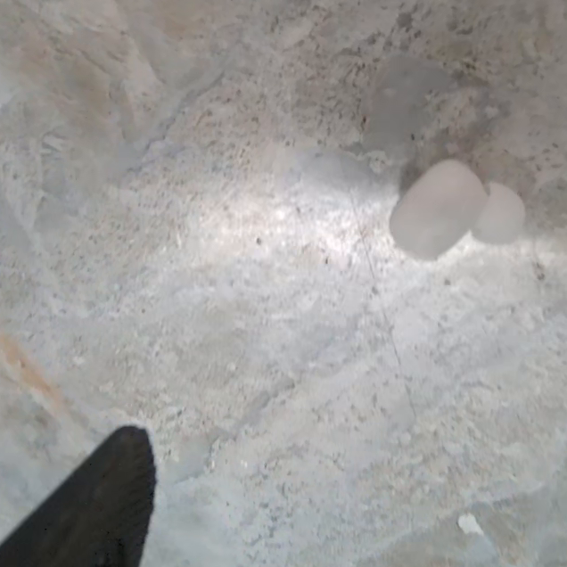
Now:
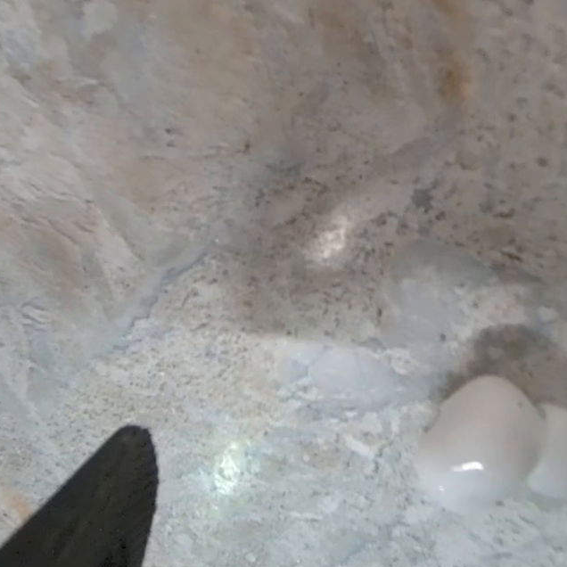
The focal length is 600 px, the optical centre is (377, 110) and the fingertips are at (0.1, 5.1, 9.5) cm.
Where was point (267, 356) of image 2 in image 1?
[266, 167]
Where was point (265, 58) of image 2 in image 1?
out of view
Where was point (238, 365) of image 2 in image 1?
[240, 178]
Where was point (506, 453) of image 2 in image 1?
[458, 231]
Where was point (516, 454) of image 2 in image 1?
[465, 232]
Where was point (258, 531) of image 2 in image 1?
[240, 339]
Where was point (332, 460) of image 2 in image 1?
[313, 259]
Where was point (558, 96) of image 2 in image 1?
out of view
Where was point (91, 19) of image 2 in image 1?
out of view
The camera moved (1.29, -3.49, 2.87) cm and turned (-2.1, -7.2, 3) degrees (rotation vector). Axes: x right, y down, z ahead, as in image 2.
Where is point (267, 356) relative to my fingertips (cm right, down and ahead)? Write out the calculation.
In image 1: (266, 167)
Lens distortion: small
Without the rotation = (266, 167) rotated by (2.1, 7.2, -3) degrees = (345, 148)
Disparity in y = 148 - 356 = -208 px
Pixels from centre = 148 - 110 = 38 px
Depth = (focal length × move down - pixels from centre × move ahead) / disparity = (600 × (-3.49) - 38 × 2.87) / (-208) = (-2094 - 109.06) / (-208) = -2203.06 / (-208) = 10.6 cm
Right of the camera ≈ -1.9 cm
Down from the camera ≈ 4.0 cm
From the fingertips = (right, down, depth) - fingertips = (-1.9, 4.0, 10.6) - (0.1, 5.1, 9.5) = (-2.0, -1.1, 1.1) cm
Between the fingers? maybe
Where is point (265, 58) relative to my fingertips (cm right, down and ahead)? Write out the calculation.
In image 1: out of view, so can't triangulate
Depth ≈ 9.2 cm
Right of the camera = (x - centre x) × depth / focal length = (265 - 377) × 9.2 / 600 = -1.7 cm
Down from the camera = (y - centre y) × depth / focal length = (58 - 110) × 9.2 / 600 = -0.8 cm
From the fingertips = (right, down, depth) - fingertips = (-1.7, -0.8, 9.2) - (0.1, 5.1, 9.5) = (-1.8, -5.9, -0.3) cm
Between the fingers? no
